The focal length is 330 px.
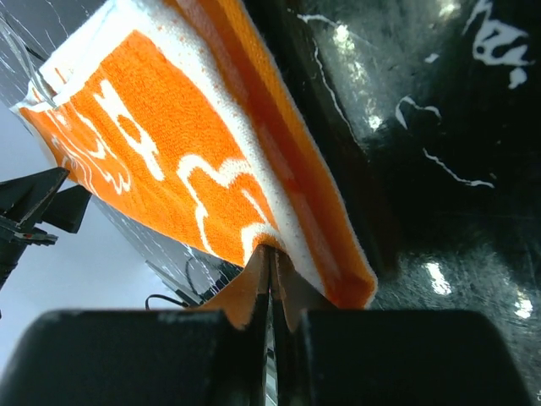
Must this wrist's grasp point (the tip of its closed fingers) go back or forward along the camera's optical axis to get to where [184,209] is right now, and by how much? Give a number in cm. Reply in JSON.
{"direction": "forward", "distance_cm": 3.1}

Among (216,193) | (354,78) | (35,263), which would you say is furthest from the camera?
(35,263)

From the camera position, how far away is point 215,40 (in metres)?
0.078

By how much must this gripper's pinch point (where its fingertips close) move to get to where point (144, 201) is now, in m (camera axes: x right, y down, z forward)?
(-0.089, -0.023, 0.082)

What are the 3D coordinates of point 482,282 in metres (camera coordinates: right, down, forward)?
(0.049, 0.018, 0.077)

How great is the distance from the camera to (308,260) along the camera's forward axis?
0.346ft

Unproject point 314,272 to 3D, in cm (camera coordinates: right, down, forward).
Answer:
(1.3, 2.1, 10.7)

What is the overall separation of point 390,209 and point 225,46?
0.056m

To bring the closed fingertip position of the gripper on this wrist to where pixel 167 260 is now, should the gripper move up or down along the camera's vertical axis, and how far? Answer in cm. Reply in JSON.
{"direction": "down", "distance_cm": 6.0}

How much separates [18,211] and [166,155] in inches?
12.97

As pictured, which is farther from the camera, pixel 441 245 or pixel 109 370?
pixel 441 245

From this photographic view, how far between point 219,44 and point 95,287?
874mm

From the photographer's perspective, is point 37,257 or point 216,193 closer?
point 216,193

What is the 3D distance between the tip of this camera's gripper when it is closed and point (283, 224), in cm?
4.9

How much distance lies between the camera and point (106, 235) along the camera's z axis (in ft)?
2.643

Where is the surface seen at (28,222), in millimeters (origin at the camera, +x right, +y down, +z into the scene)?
(-277, 18, 369)

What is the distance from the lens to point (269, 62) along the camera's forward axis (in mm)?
74

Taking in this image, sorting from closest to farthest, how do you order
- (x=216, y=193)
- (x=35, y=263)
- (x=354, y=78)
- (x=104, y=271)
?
(x=354, y=78) < (x=216, y=193) < (x=35, y=263) < (x=104, y=271)

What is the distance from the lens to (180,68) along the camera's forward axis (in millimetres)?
94

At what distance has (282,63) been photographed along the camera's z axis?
75 millimetres

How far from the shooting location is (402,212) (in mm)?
80

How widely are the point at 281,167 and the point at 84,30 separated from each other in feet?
0.341

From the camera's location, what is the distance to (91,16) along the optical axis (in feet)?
0.398

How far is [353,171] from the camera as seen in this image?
82 mm

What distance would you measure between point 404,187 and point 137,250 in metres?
0.809

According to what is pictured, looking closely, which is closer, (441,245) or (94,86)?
(441,245)

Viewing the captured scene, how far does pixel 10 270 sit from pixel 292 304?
473mm
